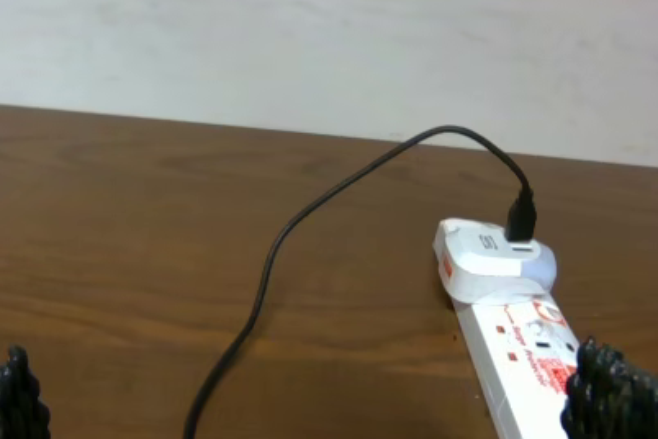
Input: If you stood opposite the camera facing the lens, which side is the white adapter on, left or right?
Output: left
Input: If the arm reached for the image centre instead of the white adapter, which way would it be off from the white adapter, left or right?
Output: left
